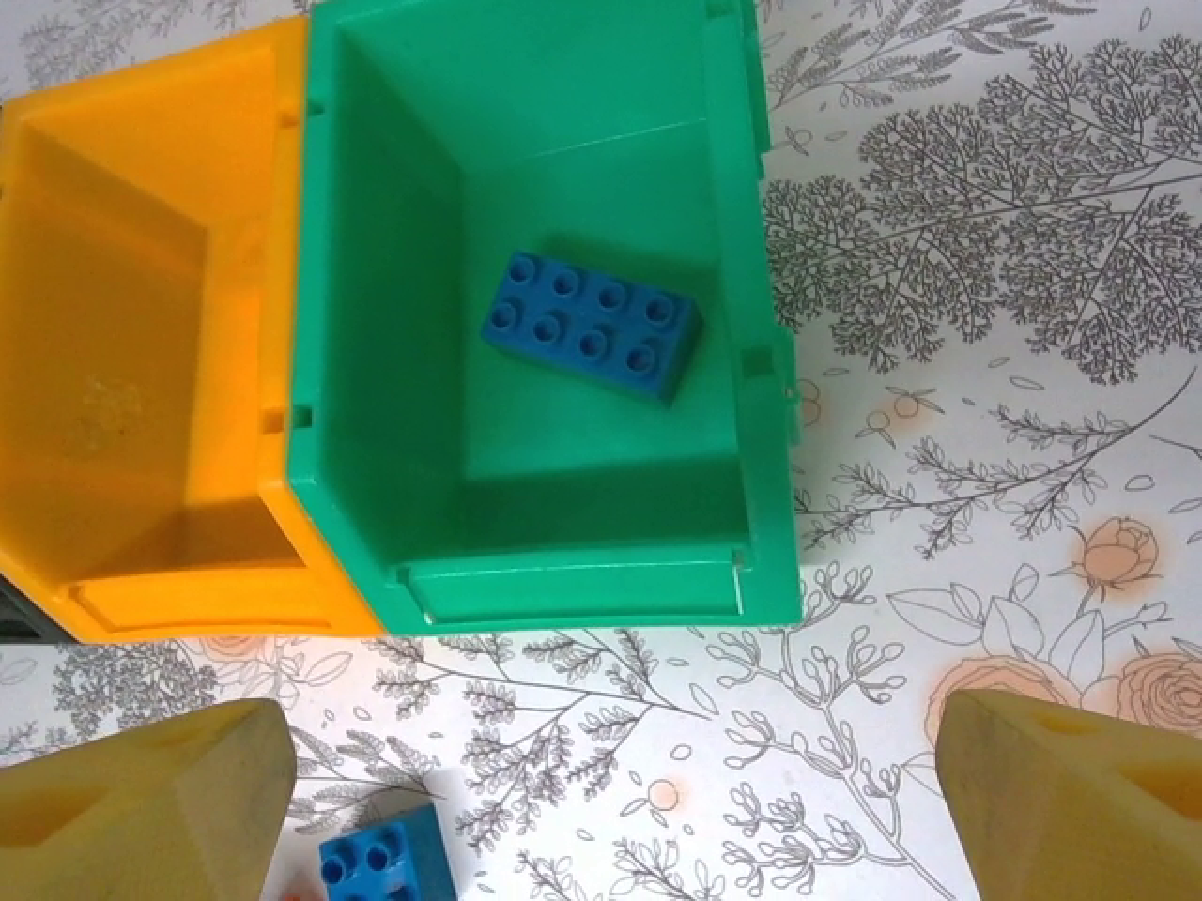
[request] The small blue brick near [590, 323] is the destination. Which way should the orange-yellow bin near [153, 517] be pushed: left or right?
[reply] Right
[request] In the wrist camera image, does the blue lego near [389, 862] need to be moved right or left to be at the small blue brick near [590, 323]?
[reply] Right
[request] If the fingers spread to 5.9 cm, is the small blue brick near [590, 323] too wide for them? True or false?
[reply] False
